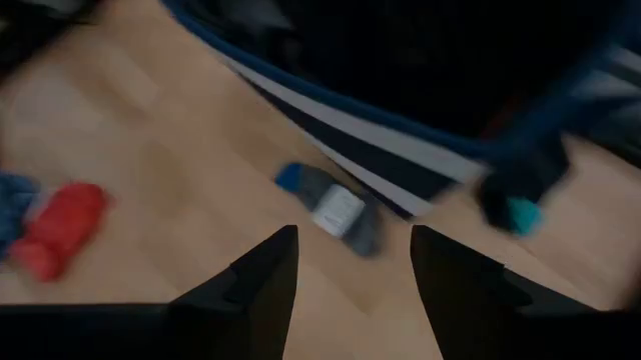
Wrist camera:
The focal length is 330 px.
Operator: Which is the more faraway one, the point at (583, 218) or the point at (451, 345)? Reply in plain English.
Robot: The farther one is the point at (583, 218).
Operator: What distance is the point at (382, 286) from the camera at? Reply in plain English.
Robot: Depth: 37 centimetres.
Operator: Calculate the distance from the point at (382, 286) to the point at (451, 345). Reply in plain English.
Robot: That's roughly 30 centimetres.
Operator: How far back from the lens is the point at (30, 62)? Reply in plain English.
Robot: That's 53 centimetres.
